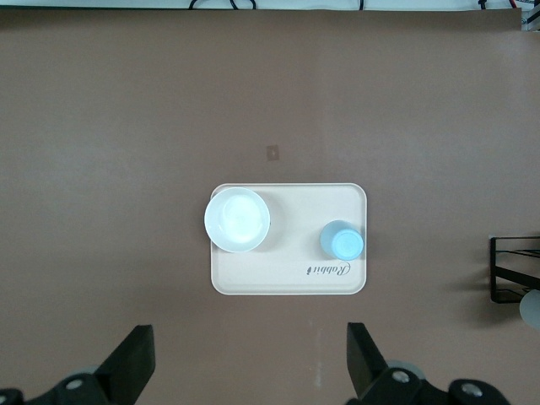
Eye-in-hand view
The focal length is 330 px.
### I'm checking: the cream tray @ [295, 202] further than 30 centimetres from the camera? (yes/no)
Yes.

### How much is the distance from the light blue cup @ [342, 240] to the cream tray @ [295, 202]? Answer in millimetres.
131 millimetres.

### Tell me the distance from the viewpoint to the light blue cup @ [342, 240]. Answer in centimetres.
56.0 centimetres.

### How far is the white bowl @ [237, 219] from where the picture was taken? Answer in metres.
0.633 metres.

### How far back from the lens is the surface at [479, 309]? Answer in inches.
25.6 inches.

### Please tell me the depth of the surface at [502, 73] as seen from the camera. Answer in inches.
25.2 inches.

